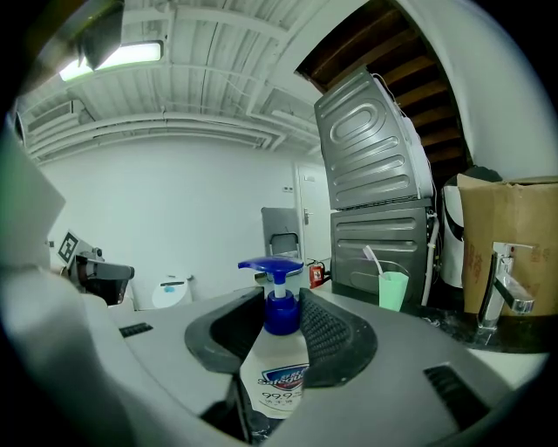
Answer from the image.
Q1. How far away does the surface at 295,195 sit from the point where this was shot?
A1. about 99.0 inches

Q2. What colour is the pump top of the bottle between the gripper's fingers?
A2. The pump top is blue.

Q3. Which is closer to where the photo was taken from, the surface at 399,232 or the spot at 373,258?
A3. the spot at 373,258

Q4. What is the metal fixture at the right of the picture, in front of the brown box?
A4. A tap

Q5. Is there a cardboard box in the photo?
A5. Yes, there is.

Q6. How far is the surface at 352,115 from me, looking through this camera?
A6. about 22.0 inches

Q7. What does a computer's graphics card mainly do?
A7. It renders images for the display.

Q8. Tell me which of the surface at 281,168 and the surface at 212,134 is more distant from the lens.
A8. the surface at 281,168

